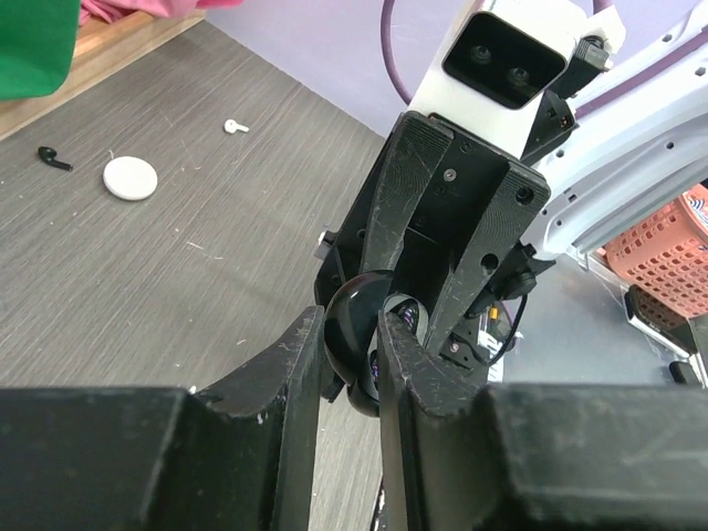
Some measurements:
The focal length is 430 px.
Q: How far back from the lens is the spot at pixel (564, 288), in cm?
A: 72.5 centimeters
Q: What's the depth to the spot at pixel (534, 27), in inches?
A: 6.1 inches
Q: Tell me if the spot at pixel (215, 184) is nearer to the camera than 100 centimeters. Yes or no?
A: yes
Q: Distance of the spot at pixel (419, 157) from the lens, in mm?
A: 179 millimeters
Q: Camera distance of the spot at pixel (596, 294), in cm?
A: 76.4 centimeters
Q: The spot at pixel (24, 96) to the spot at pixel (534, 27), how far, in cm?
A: 42.4 centimeters
